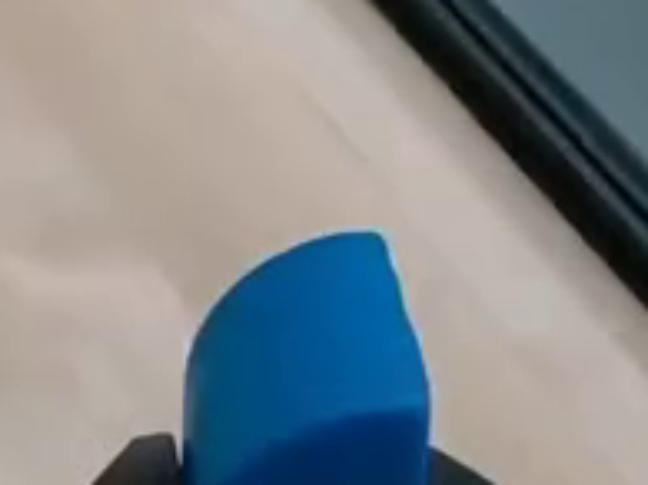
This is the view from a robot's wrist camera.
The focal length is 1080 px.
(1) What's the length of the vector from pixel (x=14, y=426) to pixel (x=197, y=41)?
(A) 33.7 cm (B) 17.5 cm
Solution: B
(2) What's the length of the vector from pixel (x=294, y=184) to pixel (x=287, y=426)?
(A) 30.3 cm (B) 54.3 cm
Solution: A
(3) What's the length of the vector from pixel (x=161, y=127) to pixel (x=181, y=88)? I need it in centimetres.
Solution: 2.2 cm
